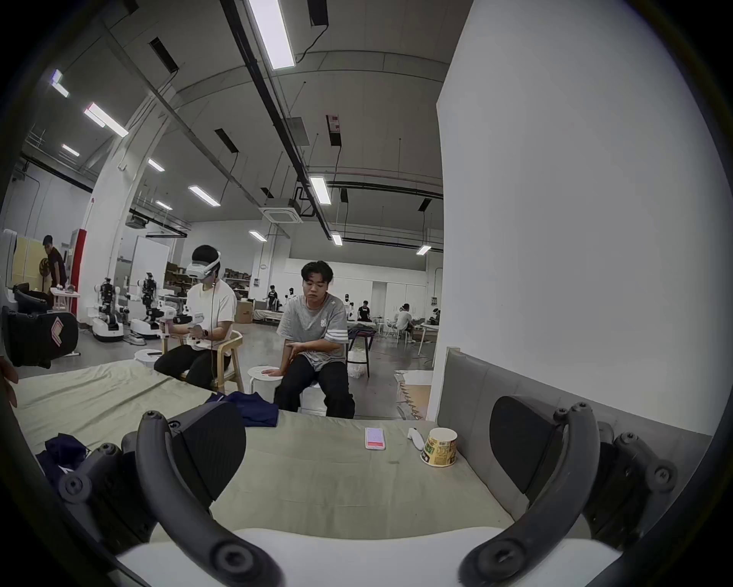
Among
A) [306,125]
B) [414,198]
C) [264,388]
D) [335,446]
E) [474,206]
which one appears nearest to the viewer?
[335,446]

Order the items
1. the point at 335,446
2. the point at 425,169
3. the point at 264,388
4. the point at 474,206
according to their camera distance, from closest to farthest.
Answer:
the point at 335,446, the point at 474,206, the point at 264,388, the point at 425,169

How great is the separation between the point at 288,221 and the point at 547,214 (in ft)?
20.963

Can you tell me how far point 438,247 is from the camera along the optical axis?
9073 millimetres

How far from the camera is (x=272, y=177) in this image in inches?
257.35

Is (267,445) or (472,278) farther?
(472,278)

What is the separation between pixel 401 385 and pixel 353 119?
5574 mm

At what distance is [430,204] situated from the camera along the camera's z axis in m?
7.893

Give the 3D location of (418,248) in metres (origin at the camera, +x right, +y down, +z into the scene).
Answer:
(2.096, -1.844, 8.526)

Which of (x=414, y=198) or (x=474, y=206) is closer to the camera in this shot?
(x=474, y=206)

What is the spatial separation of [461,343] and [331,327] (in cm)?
81.2

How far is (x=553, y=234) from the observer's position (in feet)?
1.482

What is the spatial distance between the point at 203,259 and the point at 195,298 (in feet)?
1.015

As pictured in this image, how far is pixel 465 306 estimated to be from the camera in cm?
104.5

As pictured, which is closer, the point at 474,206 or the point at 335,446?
the point at 335,446

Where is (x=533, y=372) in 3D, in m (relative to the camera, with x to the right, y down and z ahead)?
(0.483, 0.227, 0.482)

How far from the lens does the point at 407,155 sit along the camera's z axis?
17.087ft

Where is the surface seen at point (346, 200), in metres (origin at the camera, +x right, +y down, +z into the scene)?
(-0.802, -3.727, 8.160)

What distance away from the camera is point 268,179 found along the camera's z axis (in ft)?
22.059

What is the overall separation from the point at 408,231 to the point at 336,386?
9.221 metres

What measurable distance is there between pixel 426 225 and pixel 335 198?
4.255 meters

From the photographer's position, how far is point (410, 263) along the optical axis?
9.038m

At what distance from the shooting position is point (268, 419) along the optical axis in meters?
0.751
